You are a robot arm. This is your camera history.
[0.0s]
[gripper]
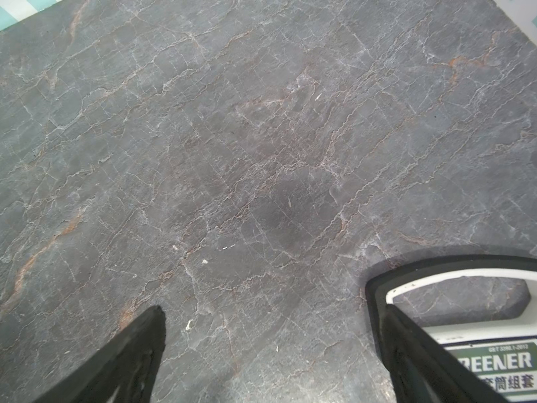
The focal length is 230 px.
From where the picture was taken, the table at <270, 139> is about 210 millimetres away.
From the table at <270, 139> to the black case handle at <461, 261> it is 172 millimetres.
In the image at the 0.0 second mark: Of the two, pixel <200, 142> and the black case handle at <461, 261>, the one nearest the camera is the black case handle at <461, 261>.
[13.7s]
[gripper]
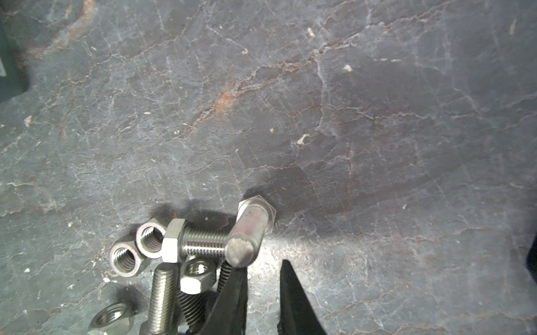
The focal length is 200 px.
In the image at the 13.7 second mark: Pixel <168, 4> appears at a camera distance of 125 millimetres.
